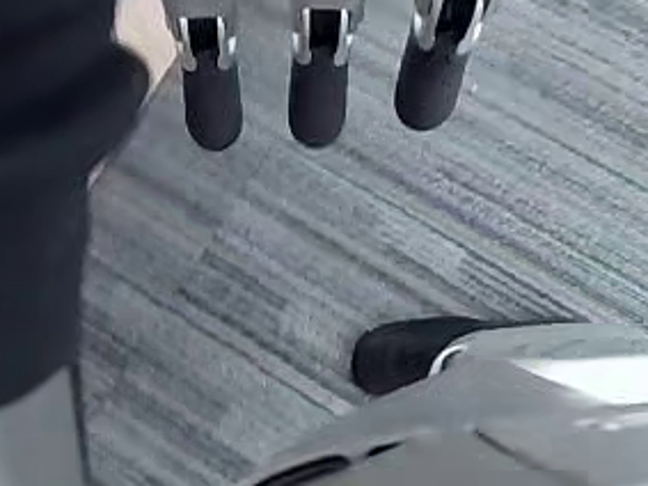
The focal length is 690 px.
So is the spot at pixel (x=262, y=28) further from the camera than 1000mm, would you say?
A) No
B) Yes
A)

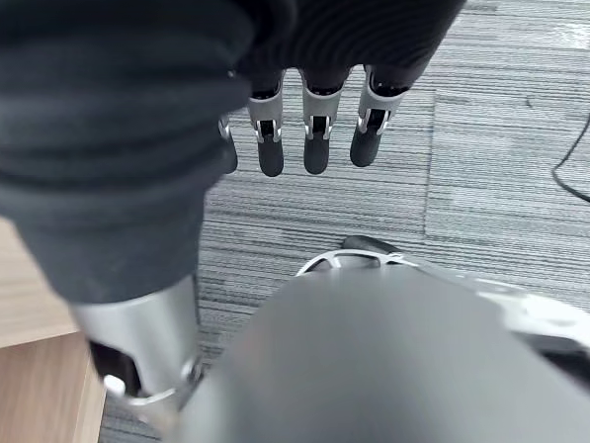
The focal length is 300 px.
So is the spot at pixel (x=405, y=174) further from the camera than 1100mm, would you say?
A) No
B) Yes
A)

